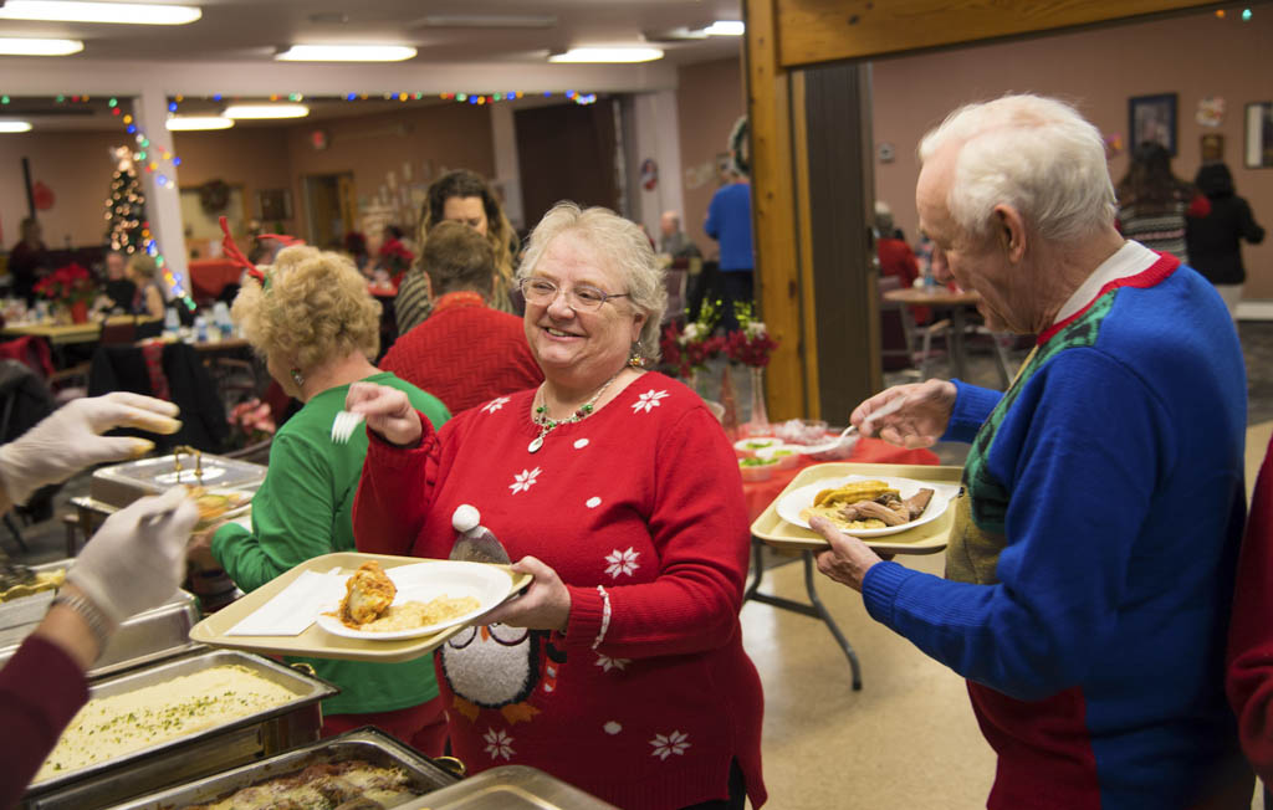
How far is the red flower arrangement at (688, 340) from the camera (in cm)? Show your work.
Edges: (718, 303), (664, 371)
Physical span ≈ 26.2 cm
Span in the image = sqrt((718 - 664)^2 + (371 - 303)^2) = 87 px
Focal length ≈ 1090 px
Depth = focal length * physical span / span in the image = 1090 * 26.2 / 87 = 328.3 cm
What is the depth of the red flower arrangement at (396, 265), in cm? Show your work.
Edges: (382, 244), (405, 276)
Physical span ≈ 25.7 cm
Span in the image = sqrt((405 - 382)^2 + (276 - 244)^2) = 39 px
Depth = focal length * physical span / span in the image = 1090 * 25.7 / 39 = 718.3 cm
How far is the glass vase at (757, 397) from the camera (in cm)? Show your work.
Edges: (756, 367), (756, 435)
Physical span ≈ 21.5 cm
Span in the image = 435 - 367 = 68 px
Depth = focal length * physical span / span in the image = 1090 * 21.5 / 68 = 344.6 cm
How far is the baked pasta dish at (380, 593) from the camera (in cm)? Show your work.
Edges: (349, 577), (464, 616)
Physical span ≈ 14.7 cm
Span in the image = sqrt((464 - 349)^2 + (616 - 577)^2) = 121 px
Depth = focal length * physical span / span in the image = 1090 * 14.7 / 121 = 132.4 cm
